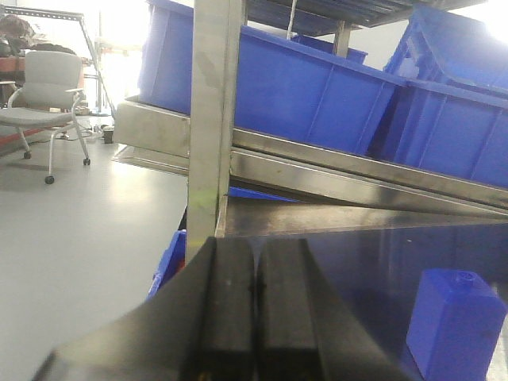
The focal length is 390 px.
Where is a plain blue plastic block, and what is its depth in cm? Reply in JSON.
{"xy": [448, 130], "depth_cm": 67.9}
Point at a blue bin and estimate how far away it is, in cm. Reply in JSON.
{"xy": [300, 93], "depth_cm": 70.0}
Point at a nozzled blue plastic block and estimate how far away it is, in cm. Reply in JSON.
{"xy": [457, 317], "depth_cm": 27.7}
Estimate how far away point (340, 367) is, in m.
0.063
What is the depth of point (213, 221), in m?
0.622
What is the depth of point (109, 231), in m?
1.951
